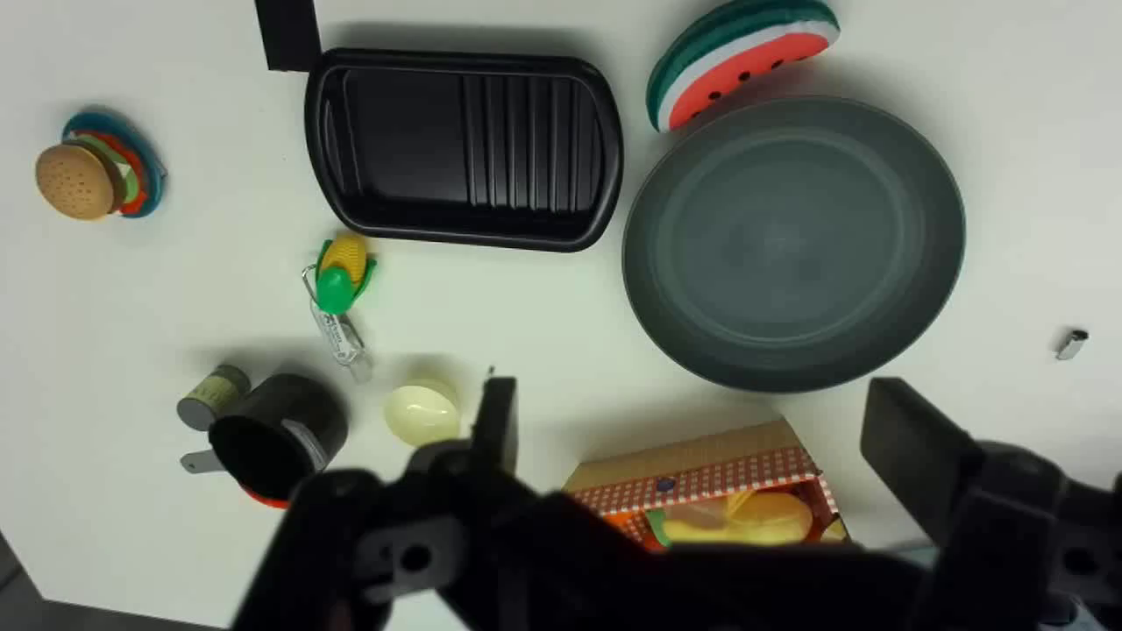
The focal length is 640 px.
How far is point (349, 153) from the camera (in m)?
0.547
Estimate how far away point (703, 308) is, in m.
0.562
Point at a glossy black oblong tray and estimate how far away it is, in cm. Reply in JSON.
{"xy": [465, 145], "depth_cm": 52.9}
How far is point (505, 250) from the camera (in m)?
0.574
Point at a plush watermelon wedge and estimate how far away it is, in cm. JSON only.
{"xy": [754, 36], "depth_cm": 41.0}
